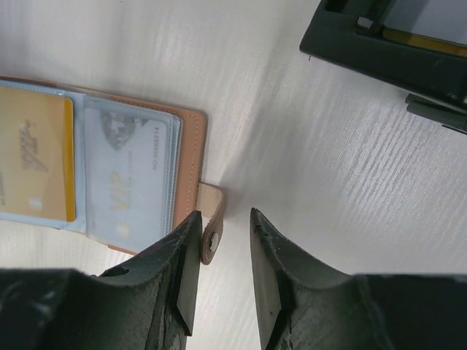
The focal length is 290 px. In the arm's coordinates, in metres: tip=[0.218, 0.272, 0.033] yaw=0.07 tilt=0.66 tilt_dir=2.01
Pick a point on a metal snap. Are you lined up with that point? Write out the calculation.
Metal snap: at (214, 242)
Spot straight below the gripper: (237, 201)
Offset right in the image ≈ -0.005 m
Offset up in the image ≈ -0.012 m
Image right, in the arm's axes = (cos(yaw), sin(yaw)) = (cos(0.07), sin(0.07)) = (0.998, 0.070)
Image up, in the arm's axes = (-sin(yaw), cos(yaw)) = (-0.070, 0.998)
Move = offset right × image right + offset up × image up = -0.005 × (0.998, 0.070) + (-0.012) × (-0.070, 0.998) = (-0.004, -0.012) m
Target = tip + move = (0.218, 0.272) + (-0.004, -0.012) = (0.214, 0.260) m
Length of the move = √((-0.004)² + (-0.012)²) = 0.013 m
Lined up (within 0.02 m)? 0.013 < 0.02, so yes
